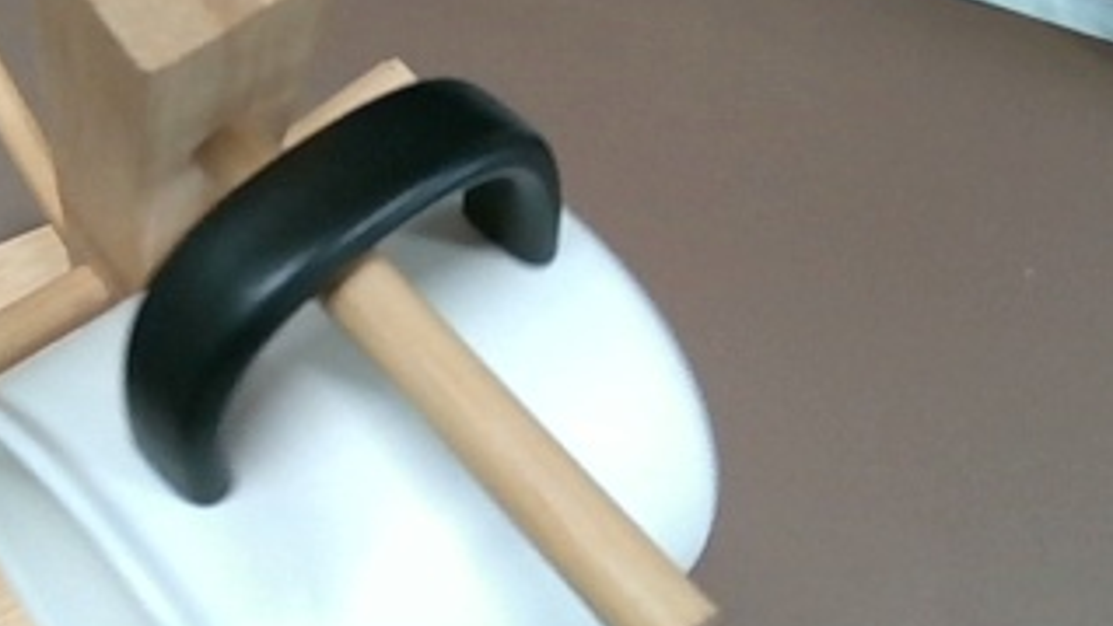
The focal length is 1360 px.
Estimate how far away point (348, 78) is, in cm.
51.6
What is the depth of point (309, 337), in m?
0.172
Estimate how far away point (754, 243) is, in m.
0.525
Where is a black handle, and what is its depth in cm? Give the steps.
Position in the image: (428, 141)
Endpoints: (130, 412), (524, 127)
Span in the image = sqrt((524 - 130)**2 + (412 - 127)**2) = 486 px
Real span ~ 5.5 cm
Depth = focal length * real span / span in the image = 1360 * 5.5 / 486 = 15.4 cm
